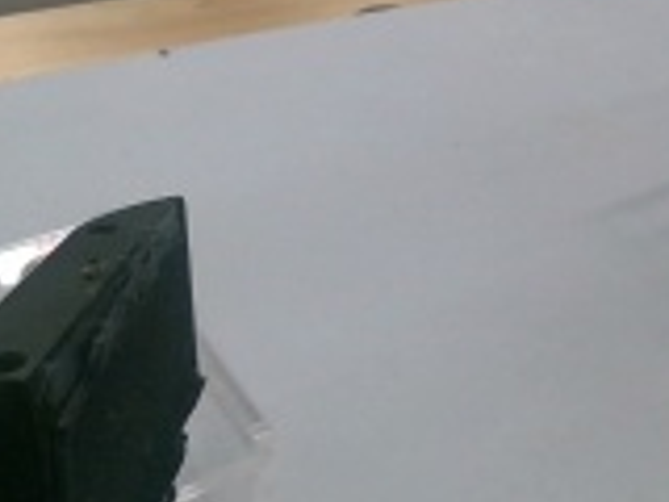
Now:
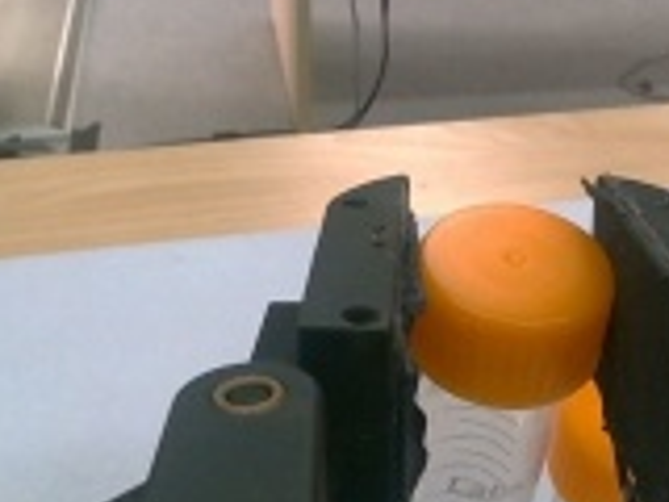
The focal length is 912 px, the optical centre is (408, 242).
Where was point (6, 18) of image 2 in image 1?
out of view
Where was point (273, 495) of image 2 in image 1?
on the gripper
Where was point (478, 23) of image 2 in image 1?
out of view
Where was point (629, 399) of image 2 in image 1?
on the gripper
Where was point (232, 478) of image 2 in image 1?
on the gripper
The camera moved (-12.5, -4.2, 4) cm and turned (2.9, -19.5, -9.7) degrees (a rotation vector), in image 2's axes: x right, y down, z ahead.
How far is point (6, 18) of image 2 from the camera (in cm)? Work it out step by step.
In image 1: out of view, so can't triangulate
Depth by eye ≈ 204.9 cm
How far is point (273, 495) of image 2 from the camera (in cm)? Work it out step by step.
In image 1: it moves with the camera, so can't triangulate
Depth by eye ≈ 6.1 cm
